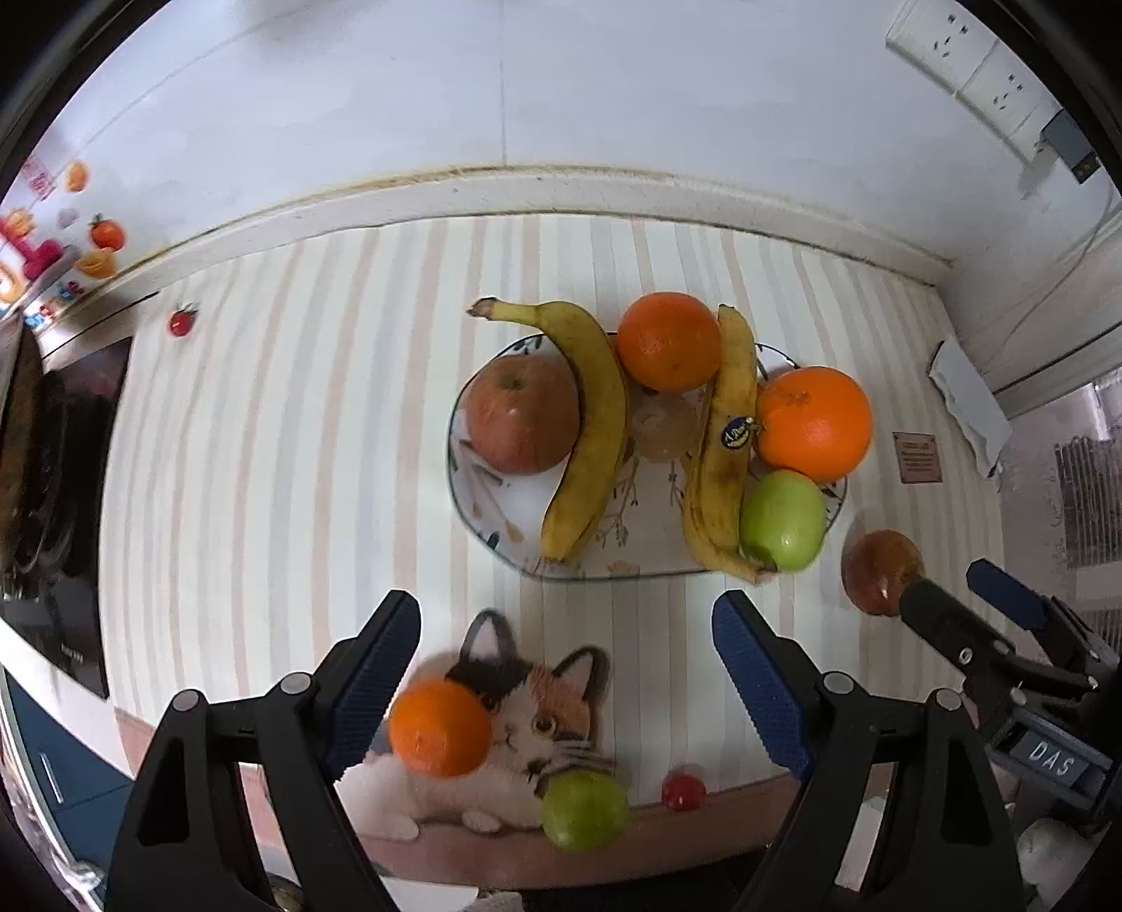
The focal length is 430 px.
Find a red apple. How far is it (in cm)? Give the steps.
Position in the image: (523, 414)
Endpoints: (513, 352), (529, 475)
Apparent span = √((529 − 513)² + (475 − 352)²) = 124 px
Actual span ≈ 6.7 cm
Depth = focal length × actual span / apparent span = 430 × 6.7 / 124 = 23.2 cm
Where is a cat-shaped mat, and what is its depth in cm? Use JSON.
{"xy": [534, 702], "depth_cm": 24.9}
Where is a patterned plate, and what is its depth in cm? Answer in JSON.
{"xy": [460, 506], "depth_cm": 24.4}
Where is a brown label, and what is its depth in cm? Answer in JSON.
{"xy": [917, 458], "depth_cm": 30.9}
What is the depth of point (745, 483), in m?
0.25
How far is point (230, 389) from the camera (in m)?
0.28
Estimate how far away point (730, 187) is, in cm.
30.7
